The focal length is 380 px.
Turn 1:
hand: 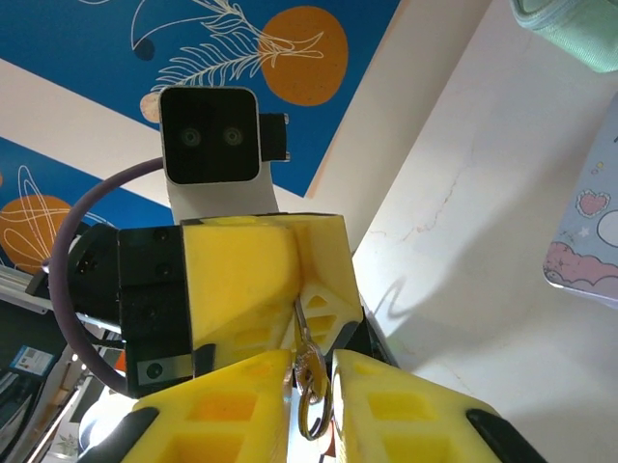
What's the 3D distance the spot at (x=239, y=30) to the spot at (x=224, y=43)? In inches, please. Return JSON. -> {"result_in": 1.4}
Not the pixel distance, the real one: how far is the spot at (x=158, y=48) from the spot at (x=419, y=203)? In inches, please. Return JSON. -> {"result_in": 19.9}
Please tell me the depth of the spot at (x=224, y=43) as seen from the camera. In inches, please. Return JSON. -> {"result_in": 25.5}
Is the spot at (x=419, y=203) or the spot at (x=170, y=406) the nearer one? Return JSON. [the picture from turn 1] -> {"result": "spot at (x=170, y=406)"}
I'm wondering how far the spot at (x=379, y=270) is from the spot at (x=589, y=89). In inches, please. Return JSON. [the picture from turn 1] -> {"result_in": 13.9}
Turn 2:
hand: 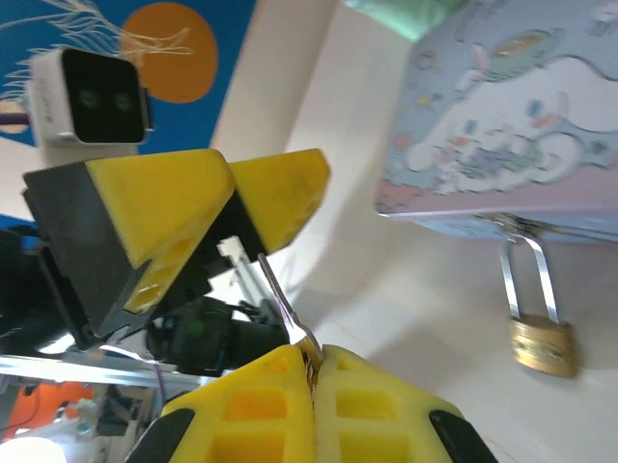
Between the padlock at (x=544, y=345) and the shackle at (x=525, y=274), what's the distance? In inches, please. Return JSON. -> {"result_in": 2.0}
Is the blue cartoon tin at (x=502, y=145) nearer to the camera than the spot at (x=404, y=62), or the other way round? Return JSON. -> {"result": "blue cartoon tin at (x=502, y=145)"}
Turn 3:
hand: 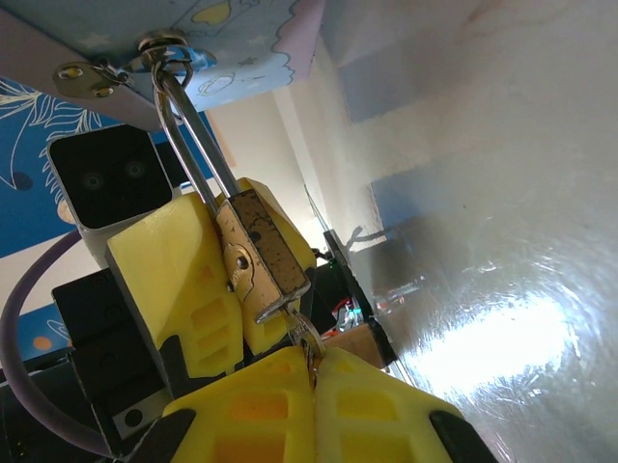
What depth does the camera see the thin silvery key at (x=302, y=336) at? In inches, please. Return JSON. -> {"result_in": 3.5}
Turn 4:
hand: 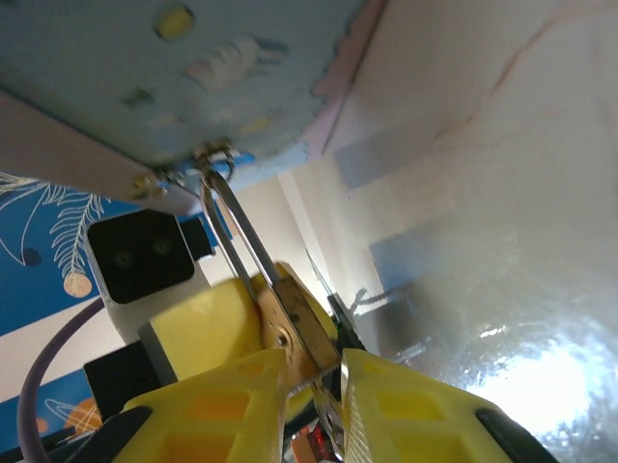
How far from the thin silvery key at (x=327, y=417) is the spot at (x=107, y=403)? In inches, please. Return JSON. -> {"result_in": 3.8}
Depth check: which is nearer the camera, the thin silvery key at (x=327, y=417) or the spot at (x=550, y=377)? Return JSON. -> {"result": "spot at (x=550, y=377)"}
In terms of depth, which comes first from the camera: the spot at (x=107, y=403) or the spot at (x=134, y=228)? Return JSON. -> {"result": "spot at (x=107, y=403)"}
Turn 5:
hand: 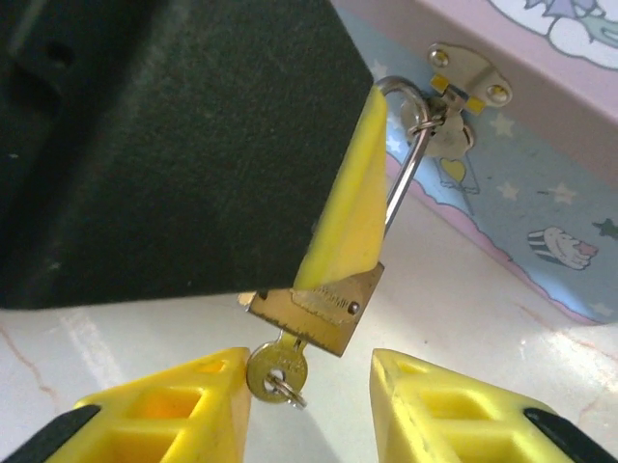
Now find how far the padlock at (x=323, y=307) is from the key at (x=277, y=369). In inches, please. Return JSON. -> {"result_in": 0.7}
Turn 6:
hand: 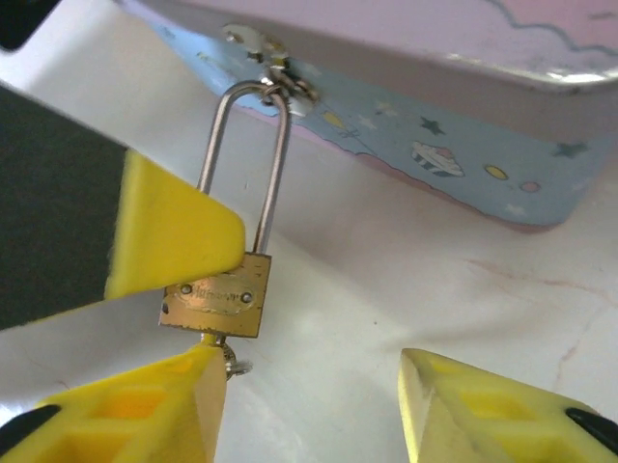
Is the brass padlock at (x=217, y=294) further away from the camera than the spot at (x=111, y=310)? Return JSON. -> {"result": false}
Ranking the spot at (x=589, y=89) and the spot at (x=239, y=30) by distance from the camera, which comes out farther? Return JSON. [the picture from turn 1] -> {"result": "spot at (x=239, y=30)"}
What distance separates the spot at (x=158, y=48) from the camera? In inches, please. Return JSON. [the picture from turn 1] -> {"result_in": 25.2}
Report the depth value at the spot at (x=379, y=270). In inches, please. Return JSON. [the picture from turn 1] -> {"result_in": 23.7}
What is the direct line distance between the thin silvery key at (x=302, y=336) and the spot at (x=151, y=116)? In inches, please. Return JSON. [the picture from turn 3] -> {"result_in": 3.8}
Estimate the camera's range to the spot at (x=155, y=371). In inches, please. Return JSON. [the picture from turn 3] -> {"result_in": 5.9}
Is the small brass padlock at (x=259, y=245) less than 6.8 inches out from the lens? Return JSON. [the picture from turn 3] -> {"result": true}
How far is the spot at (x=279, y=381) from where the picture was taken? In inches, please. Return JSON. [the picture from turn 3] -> {"result_in": 2.9}
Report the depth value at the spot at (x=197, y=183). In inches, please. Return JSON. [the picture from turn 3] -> {"result_in": 3.8}
